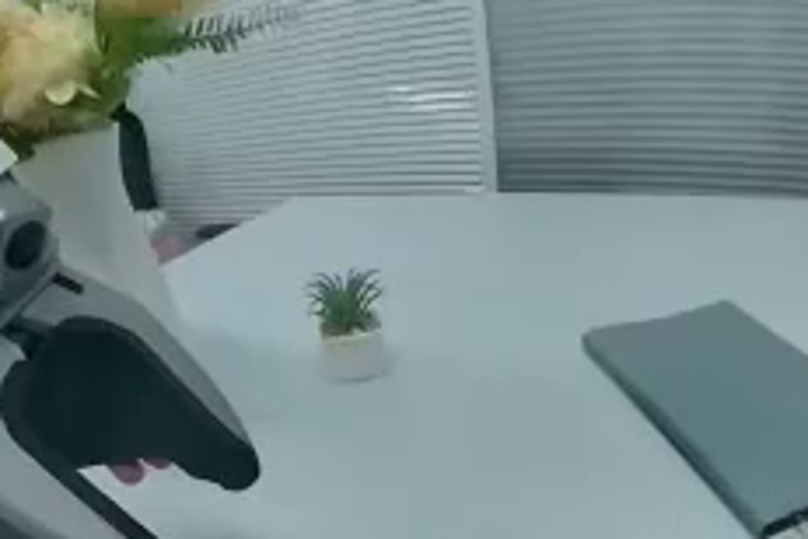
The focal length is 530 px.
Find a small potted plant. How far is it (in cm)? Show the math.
Position in the image: (341, 299)
Opposite edges: (343, 275), (352, 379)
Apparent size = √((352 − 343)² + (379 − 275)²) = 104 px
Physical size ≈ 8.4 cm
Depth = focal length × physical size ÷ apparent size = 530 × 8.4 ÷ 104 = 42.8 cm
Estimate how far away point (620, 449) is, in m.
0.307
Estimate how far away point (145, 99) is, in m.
1.409
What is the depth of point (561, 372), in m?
0.394
